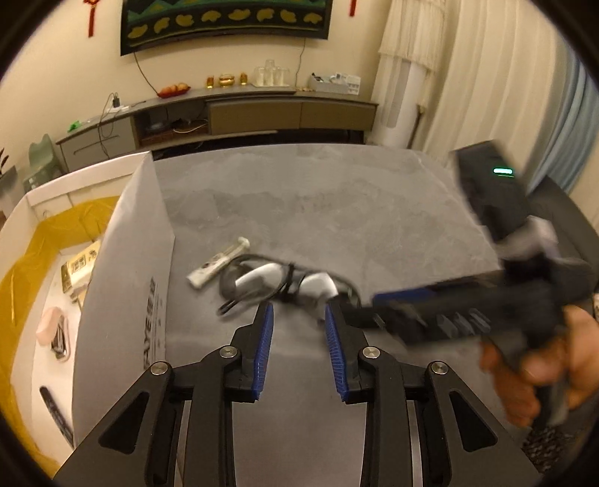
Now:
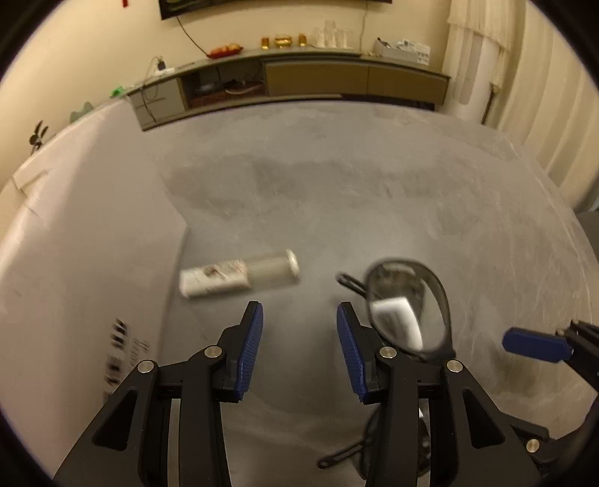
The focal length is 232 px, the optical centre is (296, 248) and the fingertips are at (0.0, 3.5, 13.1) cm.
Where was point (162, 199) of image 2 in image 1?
[165, 220]
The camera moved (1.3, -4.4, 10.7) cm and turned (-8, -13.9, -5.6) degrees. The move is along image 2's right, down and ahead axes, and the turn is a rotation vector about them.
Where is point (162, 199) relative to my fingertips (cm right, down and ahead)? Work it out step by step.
In image 1: (165, 220)
Lens distortion: large, but it mostly cancels out here
Without the rotation = (165, 220) rotated by (8, 13.9, 5.6) degrees = (233, 181)
Parallax in x = 233 - 162 = 71 px
Pixels from centre = 233 - 296 = -63 px
Depth = (focal length * move right - pixels from centre * move ahead) / parallax = (232 * 1.3 - (-63) * 10.7) / 71 = (301.6 - (-674.1)) / 71 = 975.7 / 71 = 13.7 cm
Right of the camera ~ -9.2 cm
Down from the camera ~ -3.3 cm
Offset = (right, down, depth) - fingertips = (-9.2, -3.3, 13.7) - (0.0, 3.5, 13.1) = (-9.2, -6.8, 0.6) cm
Between the fingers? no
